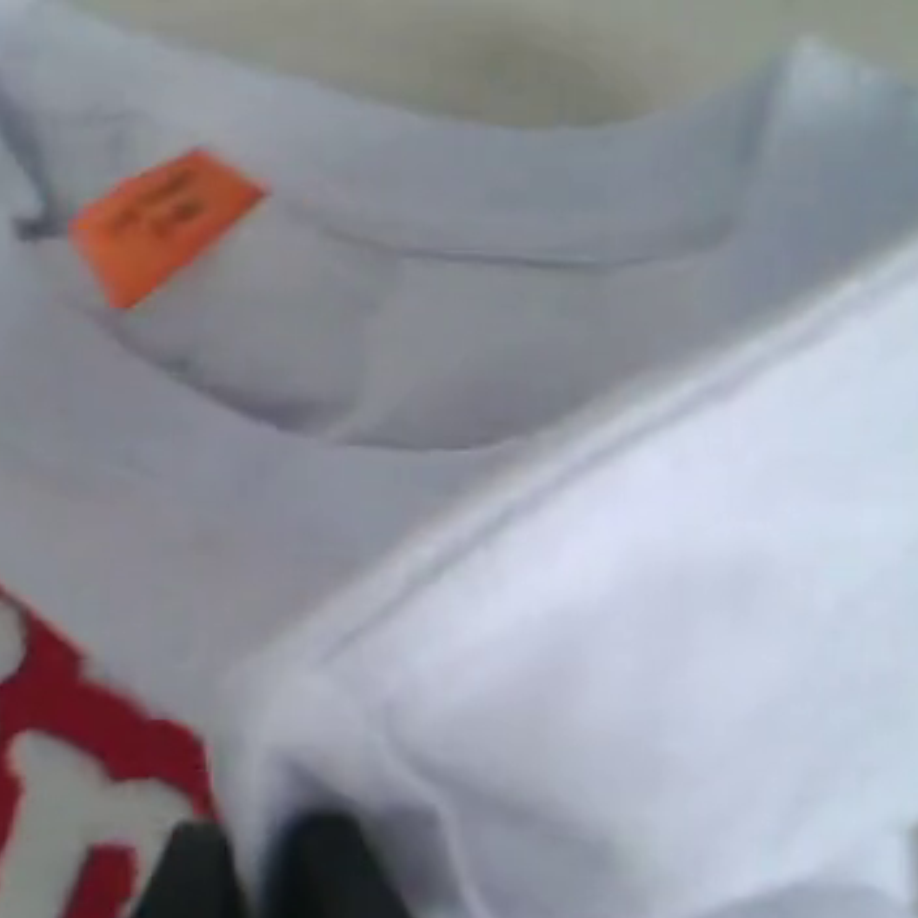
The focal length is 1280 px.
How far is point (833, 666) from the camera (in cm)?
17.3
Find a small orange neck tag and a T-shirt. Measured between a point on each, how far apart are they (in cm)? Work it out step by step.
Small orange neck tag: at (162, 215), depth ≈ 23.0 cm
T-shirt: at (228, 562), depth ≈ 21.1 cm
Gap across the image ≈ 6.3 cm
Depth gap = 23.0 - 21.1 = 1.9 cm
Distance = √(gap across the image² + depth gap²) = √(6.3² + 1.9²) = 6.6 cm
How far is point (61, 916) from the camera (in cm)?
21.8
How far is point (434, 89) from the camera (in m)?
0.224
